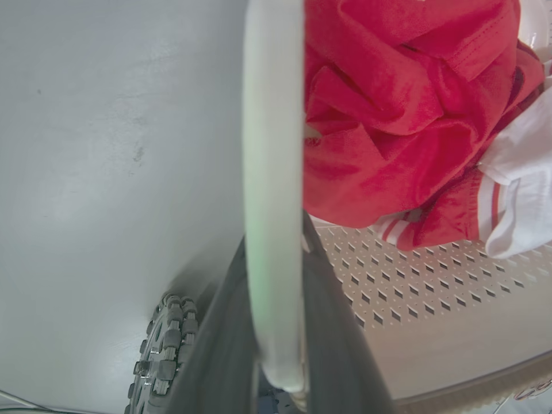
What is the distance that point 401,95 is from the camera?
0.17 meters

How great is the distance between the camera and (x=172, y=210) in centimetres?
37.2

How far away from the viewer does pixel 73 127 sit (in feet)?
0.99

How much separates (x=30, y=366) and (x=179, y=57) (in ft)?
1.82

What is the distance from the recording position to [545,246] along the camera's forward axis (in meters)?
0.22

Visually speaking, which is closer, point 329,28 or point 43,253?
point 329,28

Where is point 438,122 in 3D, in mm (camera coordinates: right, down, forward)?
(112, -58, 187)

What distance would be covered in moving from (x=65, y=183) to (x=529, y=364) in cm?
44.5

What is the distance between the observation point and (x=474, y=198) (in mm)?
207

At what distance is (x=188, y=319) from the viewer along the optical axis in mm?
384

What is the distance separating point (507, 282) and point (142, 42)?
387mm

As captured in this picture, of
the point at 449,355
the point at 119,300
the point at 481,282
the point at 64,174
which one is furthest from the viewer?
the point at 119,300

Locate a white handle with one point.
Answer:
(273, 115)

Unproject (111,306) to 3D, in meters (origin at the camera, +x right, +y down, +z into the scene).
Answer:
(-0.248, 0.150, 0.436)

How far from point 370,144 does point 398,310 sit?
0.12 meters

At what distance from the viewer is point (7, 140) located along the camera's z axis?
296 millimetres

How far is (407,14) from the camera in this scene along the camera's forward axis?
15.9cm

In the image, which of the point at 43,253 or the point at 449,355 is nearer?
the point at 449,355
